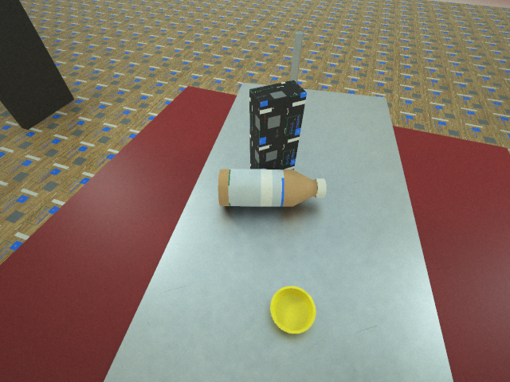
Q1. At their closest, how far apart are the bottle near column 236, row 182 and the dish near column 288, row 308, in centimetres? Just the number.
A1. 12

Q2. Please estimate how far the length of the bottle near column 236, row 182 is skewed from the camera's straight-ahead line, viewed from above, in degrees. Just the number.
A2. 90

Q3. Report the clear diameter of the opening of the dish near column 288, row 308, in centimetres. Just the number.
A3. 5

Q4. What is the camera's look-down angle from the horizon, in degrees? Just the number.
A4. 49

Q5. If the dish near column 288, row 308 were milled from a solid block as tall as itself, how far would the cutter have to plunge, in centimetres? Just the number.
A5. 1

